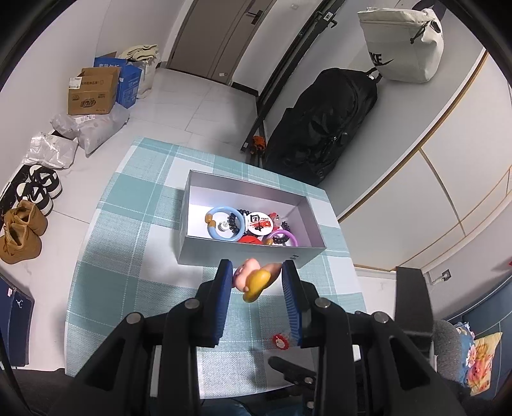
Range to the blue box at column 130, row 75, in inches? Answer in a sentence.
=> In this image, the depth of the blue box at column 130, row 75 is roughly 29.9in.
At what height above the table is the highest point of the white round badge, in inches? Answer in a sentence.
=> The top of the white round badge is 0.6in above the table.
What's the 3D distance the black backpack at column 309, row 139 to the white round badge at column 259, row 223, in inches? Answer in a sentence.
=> Measured in 3D, the distance from the black backpack at column 309, row 139 to the white round badge at column 259, row 223 is 13.6in.
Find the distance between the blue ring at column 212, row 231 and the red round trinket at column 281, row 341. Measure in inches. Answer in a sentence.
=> The blue ring at column 212, row 231 and the red round trinket at column 281, row 341 are 6.4in apart.
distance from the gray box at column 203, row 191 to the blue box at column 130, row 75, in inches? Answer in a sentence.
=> The straight-line distance between the gray box at column 203, row 191 and the blue box at column 130, row 75 is 46.0in.
